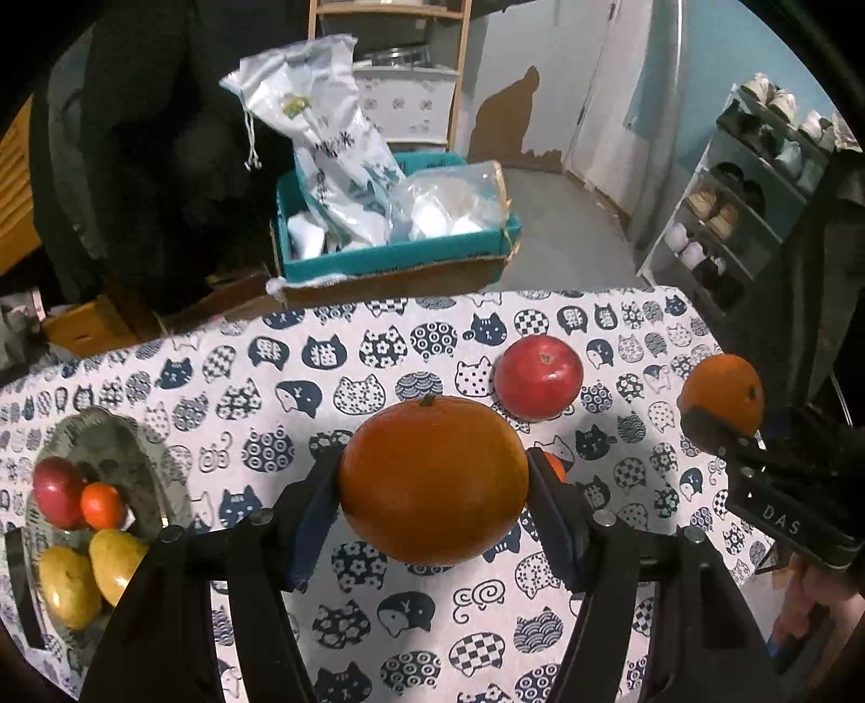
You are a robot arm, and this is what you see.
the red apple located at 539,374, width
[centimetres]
7.3 cm
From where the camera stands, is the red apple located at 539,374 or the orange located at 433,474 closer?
The orange
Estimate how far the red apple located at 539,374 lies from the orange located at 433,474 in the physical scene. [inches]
7.0 in
